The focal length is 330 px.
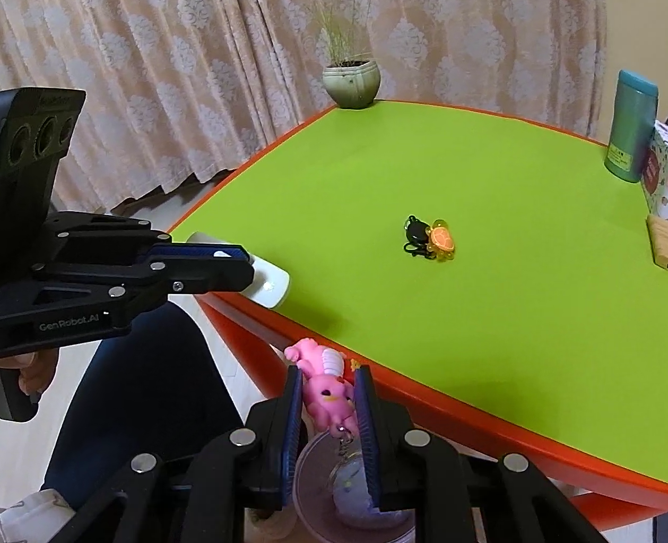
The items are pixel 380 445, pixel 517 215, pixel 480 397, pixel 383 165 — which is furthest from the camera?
pixel 383 165

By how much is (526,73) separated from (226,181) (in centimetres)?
115.1

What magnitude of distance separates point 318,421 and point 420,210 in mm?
271

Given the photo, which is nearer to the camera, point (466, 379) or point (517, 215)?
point (466, 379)

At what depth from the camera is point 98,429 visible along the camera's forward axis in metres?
0.203

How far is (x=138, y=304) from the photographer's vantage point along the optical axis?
116mm

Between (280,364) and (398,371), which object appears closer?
(398,371)

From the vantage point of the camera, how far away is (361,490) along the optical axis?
0.506 metres

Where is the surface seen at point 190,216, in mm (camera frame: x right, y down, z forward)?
(-200, -79, 424)

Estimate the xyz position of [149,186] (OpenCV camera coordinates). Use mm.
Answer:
(-887, -431, 1370)

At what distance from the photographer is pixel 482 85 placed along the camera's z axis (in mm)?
968

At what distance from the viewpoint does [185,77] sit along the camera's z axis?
100.0 cm

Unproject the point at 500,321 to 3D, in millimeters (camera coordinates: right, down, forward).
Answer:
(128, 36, 226)

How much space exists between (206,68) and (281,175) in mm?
884

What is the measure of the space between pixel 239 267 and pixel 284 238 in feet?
0.615

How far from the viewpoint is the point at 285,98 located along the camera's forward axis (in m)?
1.042

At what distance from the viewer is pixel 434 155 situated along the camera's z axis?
0.408m

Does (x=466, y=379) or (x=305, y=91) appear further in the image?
(x=305, y=91)

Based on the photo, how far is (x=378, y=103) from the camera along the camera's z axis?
0.584 metres

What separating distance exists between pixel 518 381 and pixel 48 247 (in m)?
0.297

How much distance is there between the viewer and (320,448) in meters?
0.450

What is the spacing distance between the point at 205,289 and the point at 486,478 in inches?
5.35

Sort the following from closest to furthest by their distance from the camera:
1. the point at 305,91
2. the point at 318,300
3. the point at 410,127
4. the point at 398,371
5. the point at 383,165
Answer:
the point at 398,371, the point at 318,300, the point at 383,165, the point at 410,127, the point at 305,91
